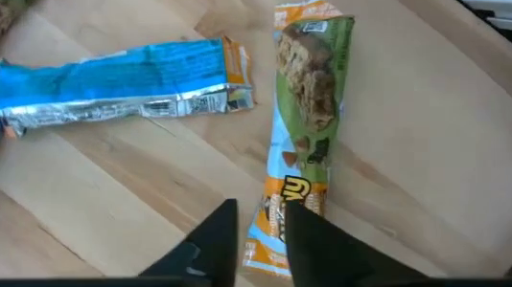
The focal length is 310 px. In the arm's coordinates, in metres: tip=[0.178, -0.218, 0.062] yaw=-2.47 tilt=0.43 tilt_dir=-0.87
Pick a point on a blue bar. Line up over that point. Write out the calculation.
Blue bar: pixel (116, 83)
Where the gripper would land: (254, 203)
Gap right in the image ~ -0.067 m
Gap up in the image ~ 0.059 m
Image right, in the arm's axes = (cos(yaw), sin(yaw)) = (cos(-2.47), sin(-2.47)) = (-0.783, -0.622)
Image up, in the arm's axes = (-sin(yaw), cos(yaw)) = (0.622, -0.783)
Move = gap right * image right + gap up * image up = -0.067 * (-0.783, -0.622) + 0.059 * (0.622, -0.783) = (0.089, -0.005) m
Target = tip + move = (0.178, -0.218) + (0.089, -0.005) = (0.267, -0.223) m
Distance to move = sqrt(0.089**2 + (-0.005)**2) = 0.089 m
Already lined up (within 0.02 m)? 0.089 >= 0.02, so no
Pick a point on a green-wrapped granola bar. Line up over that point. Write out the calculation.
Green-wrapped granola bar: pixel (306, 127)
Where the gripper would land: (254, 203)
Gap right in the image ~ 0.024 m
Gap up in the image ~ 0.037 m
Image right, in the arm's axes = (cos(yaw), sin(yaw)) = (cos(-2.47), sin(-2.47)) = (-0.783, -0.622)
Image up, in the arm's axes = (-sin(yaw), cos(yaw)) = (0.622, -0.783)
Move = gap right * image right + gap up * image up = 0.024 * (-0.783, -0.622) + 0.037 * (0.622, -0.783) = (0.004, -0.044) m
Target = tip + move = (0.178, -0.218) + (0.004, -0.044) = (0.182, -0.262) m
Distance to move = sqrt(0.004**2 + (-0.044)**2) = 0.044 m
Already lined up (within 0.02 m)? 0.044 >= 0.02, so no
